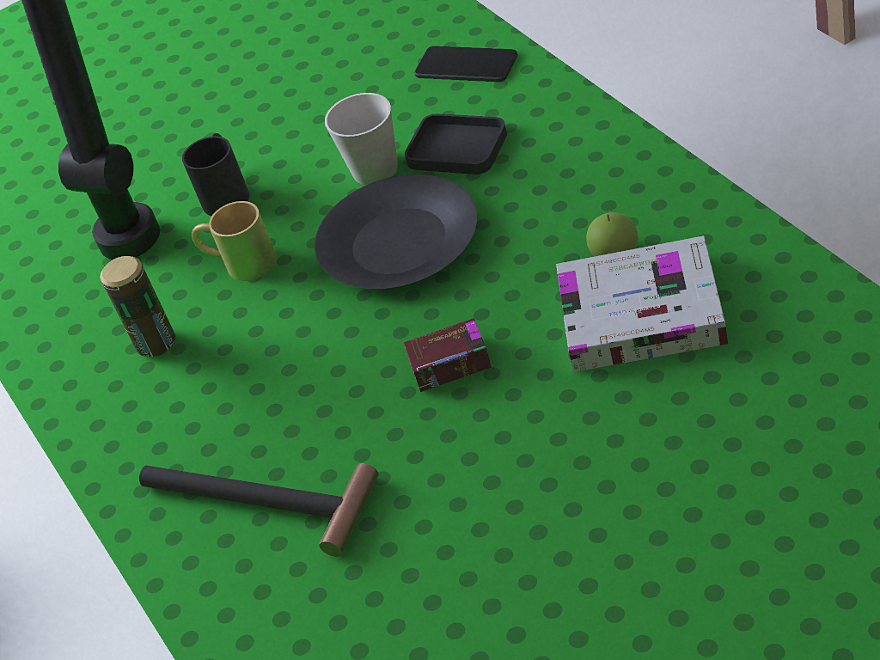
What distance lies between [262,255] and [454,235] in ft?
0.821

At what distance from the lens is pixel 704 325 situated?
1.830m

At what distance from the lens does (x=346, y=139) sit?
6.972 feet

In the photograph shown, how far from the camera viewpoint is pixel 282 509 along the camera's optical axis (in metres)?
1.813

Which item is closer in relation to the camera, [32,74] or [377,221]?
[377,221]

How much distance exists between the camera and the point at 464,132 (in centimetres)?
222.4

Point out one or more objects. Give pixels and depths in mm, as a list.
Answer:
- hammer [278,498]: 1807 mm
- box [640,304]: 1874 mm

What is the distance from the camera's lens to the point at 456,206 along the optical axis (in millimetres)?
2101

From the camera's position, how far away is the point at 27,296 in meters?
2.186

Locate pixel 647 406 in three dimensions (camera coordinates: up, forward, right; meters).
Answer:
(-0.085, 1.814, 0.233)

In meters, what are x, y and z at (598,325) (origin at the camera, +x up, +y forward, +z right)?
(0.005, 1.865, 0.183)

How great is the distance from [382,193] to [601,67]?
1599 mm

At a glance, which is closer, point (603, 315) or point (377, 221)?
point (603, 315)

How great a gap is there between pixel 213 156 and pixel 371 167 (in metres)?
0.229

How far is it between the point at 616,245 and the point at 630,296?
86mm

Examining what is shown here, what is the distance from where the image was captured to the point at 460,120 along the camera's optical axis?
2.232m

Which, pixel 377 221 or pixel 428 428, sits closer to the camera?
pixel 428 428

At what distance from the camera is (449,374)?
1.896m
